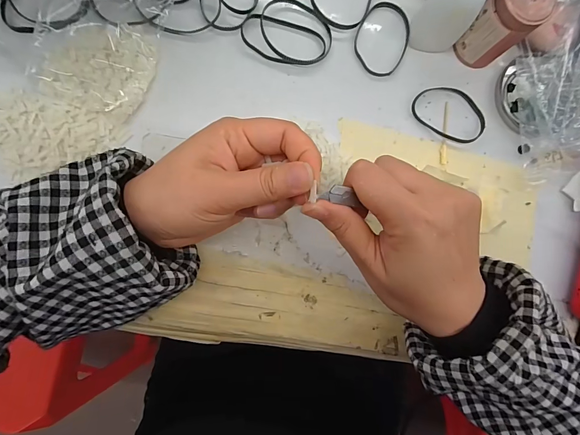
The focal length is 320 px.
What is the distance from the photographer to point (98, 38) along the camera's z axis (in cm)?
26.2

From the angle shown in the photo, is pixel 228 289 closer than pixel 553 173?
Yes

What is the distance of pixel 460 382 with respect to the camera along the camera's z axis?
18.8 cm

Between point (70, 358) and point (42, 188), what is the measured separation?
48.9cm

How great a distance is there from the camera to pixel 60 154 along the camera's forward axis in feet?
0.831

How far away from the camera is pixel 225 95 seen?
27.9 cm

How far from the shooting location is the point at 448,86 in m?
0.302

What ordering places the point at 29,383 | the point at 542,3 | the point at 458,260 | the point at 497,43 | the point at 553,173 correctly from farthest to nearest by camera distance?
the point at 29,383
the point at 553,173
the point at 497,43
the point at 542,3
the point at 458,260

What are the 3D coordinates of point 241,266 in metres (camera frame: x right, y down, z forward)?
(-0.039, 0.040, 0.265)

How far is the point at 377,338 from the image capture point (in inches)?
10.78

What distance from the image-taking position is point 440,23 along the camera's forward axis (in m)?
0.263

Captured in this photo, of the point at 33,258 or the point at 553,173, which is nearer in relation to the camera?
the point at 33,258

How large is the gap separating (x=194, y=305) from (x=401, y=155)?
0.716 feet

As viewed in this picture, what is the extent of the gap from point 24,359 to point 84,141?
45.2 cm

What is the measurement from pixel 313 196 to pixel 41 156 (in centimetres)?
22.2

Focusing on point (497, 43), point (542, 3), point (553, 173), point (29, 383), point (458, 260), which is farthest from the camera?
point (29, 383)

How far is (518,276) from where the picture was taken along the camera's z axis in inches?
7.94

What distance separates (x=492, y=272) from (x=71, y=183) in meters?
0.284

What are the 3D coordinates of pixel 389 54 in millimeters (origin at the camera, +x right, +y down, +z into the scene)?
(91, -149, 292)

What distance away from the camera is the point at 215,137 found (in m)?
0.189

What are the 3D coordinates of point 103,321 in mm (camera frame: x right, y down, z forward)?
(-130, 73, 225)

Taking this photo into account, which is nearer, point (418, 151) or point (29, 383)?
point (418, 151)

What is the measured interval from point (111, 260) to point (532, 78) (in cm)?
37.0
